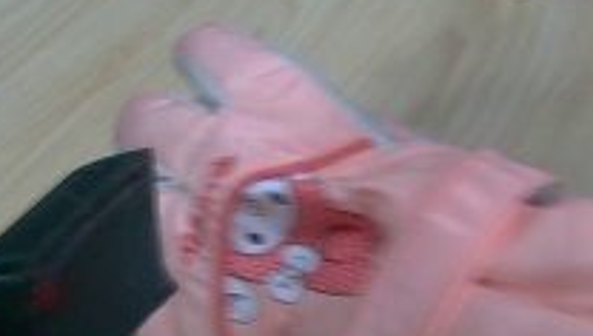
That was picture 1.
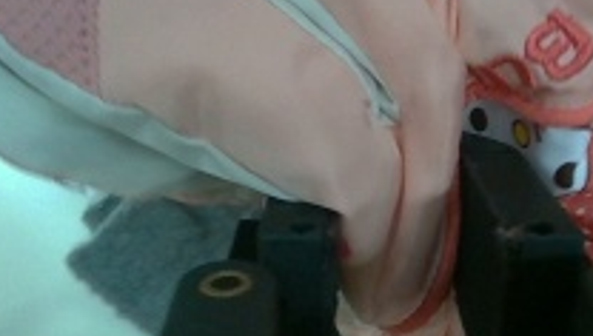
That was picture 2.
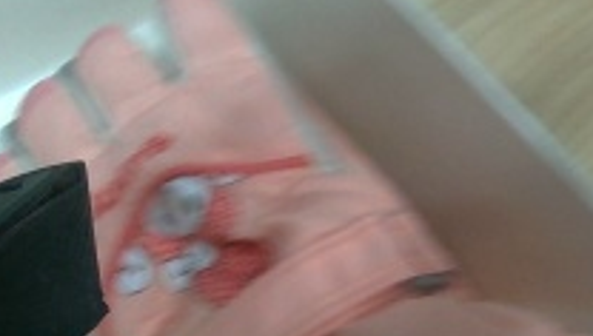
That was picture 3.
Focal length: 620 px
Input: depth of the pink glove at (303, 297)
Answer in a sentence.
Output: Looking through the camera, the pink glove at (303, 297) is about 5.7 in away.
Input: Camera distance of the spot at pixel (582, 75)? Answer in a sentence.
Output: The spot at pixel (582, 75) appears at a camera distance of 12.9 in.
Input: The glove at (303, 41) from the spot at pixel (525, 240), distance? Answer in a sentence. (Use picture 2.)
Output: The actual distance between the glove at (303, 41) and the spot at pixel (525, 240) is close to 1.3 in.
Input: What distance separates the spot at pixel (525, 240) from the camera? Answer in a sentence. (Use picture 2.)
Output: The spot at pixel (525, 240) lies at roughly 2.5 in from the camera.
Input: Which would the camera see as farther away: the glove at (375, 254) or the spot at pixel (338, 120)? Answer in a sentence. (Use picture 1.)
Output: Of the glove at (375, 254) and the spot at pixel (338, 120), the more remote from the camera is the spot at pixel (338, 120).
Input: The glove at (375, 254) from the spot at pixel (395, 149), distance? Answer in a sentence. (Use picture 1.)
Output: Measured in 3D, the distance from the glove at (375, 254) to the spot at pixel (395, 149) is 1.3 in.
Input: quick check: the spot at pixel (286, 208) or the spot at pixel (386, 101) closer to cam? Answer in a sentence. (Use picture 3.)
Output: Measured from the camera, the closer of the spot at pixel (286, 208) and the spot at pixel (386, 101) is the spot at pixel (286, 208).
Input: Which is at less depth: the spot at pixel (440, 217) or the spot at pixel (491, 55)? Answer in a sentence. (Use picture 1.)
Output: Between the spot at pixel (440, 217) and the spot at pixel (491, 55), the one more in the foreground is the spot at pixel (440, 217).
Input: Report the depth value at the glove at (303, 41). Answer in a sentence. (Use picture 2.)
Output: The camera sees the glove at (303, 41) at a depth of 2.8 in.
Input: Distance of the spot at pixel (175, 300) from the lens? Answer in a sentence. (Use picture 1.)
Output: The depth at the spot at pixel (175, 300) is 7.2 in.
